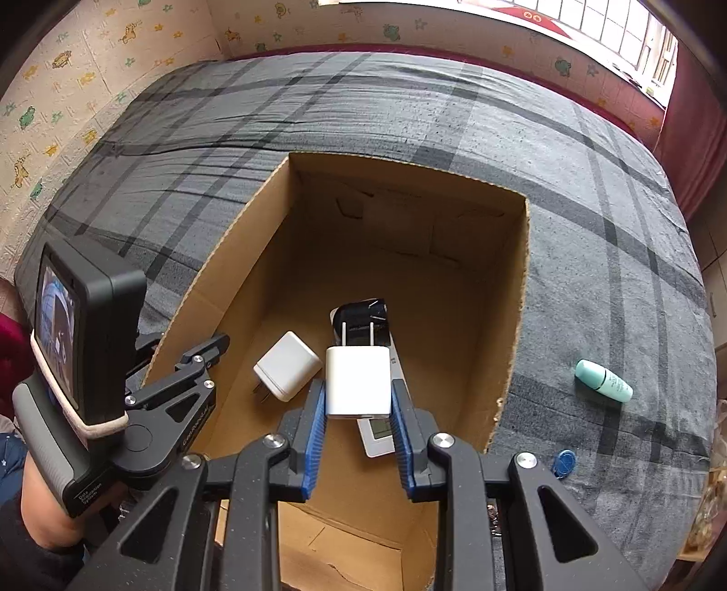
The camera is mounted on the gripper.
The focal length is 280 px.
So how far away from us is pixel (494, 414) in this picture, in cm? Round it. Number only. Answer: 13
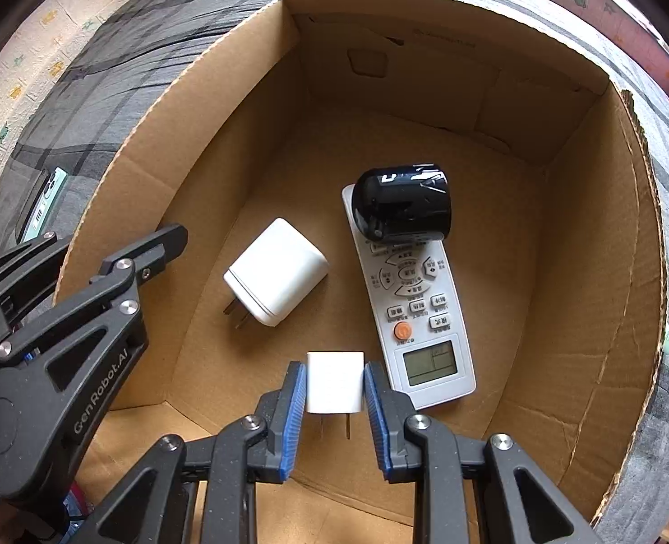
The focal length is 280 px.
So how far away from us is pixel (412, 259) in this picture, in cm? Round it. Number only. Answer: 15
